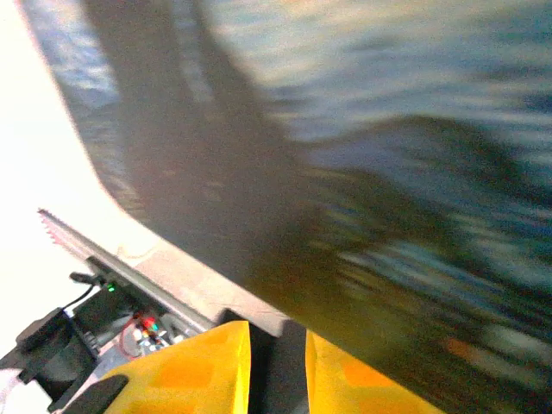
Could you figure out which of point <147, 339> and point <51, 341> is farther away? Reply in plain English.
Looks like point <147, 339>.
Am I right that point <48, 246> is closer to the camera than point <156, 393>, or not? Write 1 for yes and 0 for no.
0
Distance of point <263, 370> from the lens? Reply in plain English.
The camera is 5.7 inches from point <263, 370>.
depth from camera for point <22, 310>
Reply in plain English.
It's about 26.0 inches away.
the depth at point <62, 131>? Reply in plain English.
Its depth is about 12.0 inches.
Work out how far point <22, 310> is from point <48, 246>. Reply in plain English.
5.3 inches or so.
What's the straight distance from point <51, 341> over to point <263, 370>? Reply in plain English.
roughly 12.9 inches
